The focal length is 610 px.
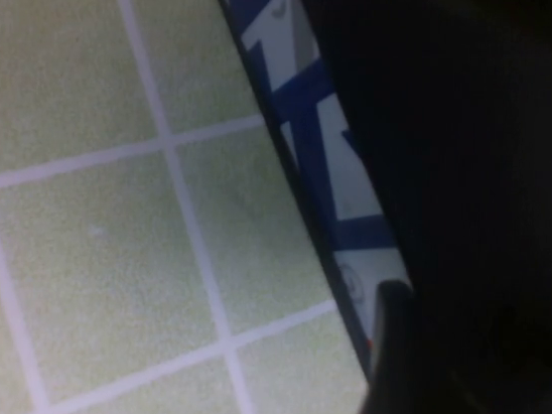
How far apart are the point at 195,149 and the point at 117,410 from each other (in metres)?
0.06

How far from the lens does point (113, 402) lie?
0.14 m

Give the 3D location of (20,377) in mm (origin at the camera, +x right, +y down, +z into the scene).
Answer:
(-54, 36, 130)

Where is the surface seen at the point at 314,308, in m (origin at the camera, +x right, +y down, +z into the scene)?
(0.010, 0.026, 0.155)

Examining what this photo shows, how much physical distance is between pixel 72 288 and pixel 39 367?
0.02 metres

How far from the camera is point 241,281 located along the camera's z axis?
150 millimetres

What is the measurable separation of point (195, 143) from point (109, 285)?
0.130 ft

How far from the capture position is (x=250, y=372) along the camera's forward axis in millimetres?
148

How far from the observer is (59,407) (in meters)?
0.13

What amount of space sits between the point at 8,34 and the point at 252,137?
5.9 centimetres

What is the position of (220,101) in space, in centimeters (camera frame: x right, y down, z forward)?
(-1.4, -2.6, 15.2)

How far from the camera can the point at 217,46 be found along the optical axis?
0.15 metres

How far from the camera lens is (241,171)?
152 mm

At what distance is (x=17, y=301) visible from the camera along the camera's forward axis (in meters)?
0.13

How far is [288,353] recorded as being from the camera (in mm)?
152

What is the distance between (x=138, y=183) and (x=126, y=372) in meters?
0.04

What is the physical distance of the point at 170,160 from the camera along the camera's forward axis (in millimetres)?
147
